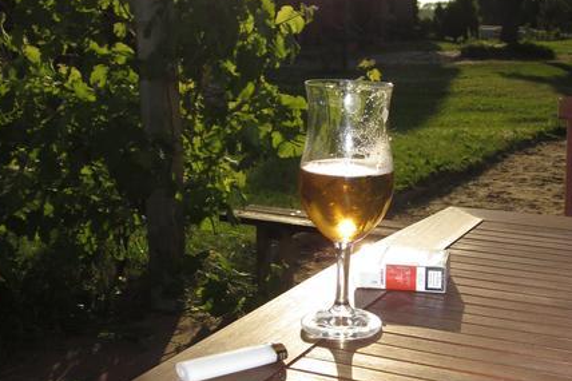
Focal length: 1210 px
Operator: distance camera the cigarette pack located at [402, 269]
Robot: 38.9 inches
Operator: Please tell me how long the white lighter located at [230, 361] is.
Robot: 3.0 inches
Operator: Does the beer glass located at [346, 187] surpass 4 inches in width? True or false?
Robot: False
